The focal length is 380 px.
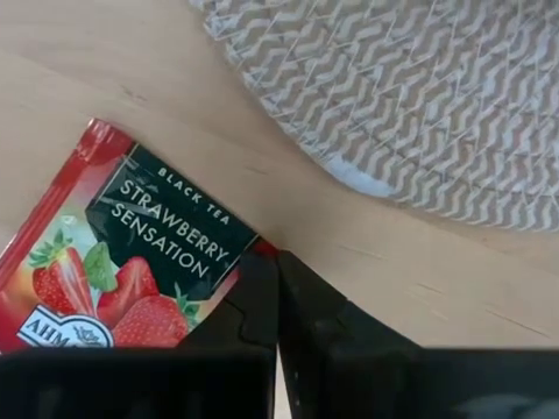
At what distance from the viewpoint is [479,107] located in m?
0.094

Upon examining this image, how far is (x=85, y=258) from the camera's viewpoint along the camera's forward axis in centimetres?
10.0

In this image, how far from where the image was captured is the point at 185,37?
90mm

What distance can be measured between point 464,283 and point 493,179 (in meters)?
0.032

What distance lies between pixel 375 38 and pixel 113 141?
0.226ft

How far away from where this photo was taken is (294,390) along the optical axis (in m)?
0.085

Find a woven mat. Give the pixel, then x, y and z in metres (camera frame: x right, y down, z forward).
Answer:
[430,105], at (0.035, -0.025, 0.093)

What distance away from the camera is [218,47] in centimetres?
8.9

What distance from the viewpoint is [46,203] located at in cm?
9.9

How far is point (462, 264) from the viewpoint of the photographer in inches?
4.43

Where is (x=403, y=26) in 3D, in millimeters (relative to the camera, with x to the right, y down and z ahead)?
(27, -41, 87)

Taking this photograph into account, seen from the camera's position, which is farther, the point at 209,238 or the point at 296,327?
the point at 209,238

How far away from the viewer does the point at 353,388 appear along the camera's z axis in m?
0.053

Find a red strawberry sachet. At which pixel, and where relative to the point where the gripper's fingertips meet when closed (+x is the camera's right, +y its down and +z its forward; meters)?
(122, 274), offset (-0.043, 0.000, -0.008)

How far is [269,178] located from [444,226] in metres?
0.050

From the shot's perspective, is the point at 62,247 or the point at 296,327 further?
the point at 62,247

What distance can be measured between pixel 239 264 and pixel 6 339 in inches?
2.91

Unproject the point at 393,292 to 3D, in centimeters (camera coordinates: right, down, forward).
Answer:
(3.3, 2.4, 11.4)
